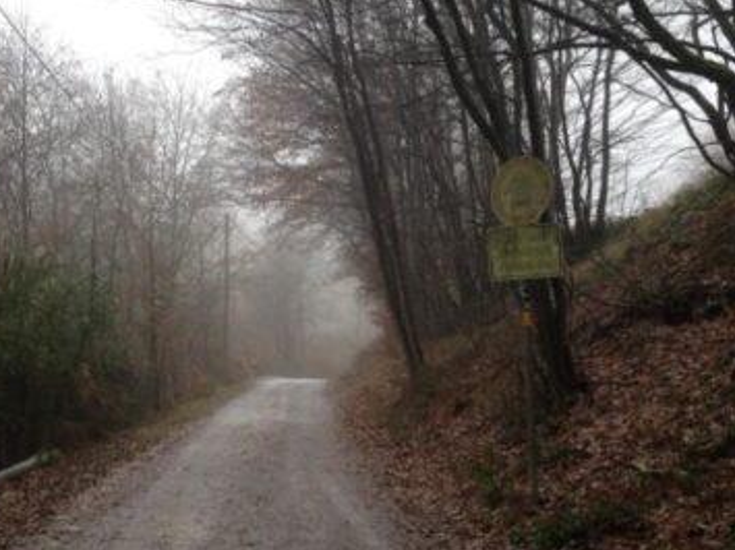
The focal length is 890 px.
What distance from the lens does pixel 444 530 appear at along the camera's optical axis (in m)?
8.34

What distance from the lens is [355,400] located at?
21493mm

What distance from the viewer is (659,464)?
24.5 feet

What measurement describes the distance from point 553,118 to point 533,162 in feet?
33.5

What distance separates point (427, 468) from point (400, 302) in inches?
265

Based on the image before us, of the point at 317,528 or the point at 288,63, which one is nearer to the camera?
the point at 317,528

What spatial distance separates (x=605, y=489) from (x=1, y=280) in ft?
34.1

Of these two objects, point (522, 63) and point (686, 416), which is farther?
point (522, 63)

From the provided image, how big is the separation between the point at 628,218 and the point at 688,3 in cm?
721

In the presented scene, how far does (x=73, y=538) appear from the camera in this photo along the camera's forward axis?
27.1ft

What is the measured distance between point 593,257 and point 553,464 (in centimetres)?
867

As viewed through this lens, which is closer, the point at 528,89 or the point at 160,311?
the point at 528,89

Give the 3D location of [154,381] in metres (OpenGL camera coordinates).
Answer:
(-5.37, -2.69, -22.15)

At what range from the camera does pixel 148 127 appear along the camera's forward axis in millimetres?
26586

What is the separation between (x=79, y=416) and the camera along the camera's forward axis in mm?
16935

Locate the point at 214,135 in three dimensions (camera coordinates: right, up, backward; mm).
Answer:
(-4726, 4300, -27332)

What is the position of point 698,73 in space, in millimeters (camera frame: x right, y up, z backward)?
(3416, 2082, -9389)

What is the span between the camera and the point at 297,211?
2434cm

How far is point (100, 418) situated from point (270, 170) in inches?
319

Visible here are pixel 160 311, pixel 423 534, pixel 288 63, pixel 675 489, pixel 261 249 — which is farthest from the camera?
pixel 261 249

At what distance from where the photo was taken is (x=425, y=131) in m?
19.3

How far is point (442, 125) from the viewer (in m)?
18.9

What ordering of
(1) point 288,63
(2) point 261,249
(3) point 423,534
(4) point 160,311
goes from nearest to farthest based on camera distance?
(3) point 423,534, (1) point 288,63, (4) point 160,311, (2) point 261,249
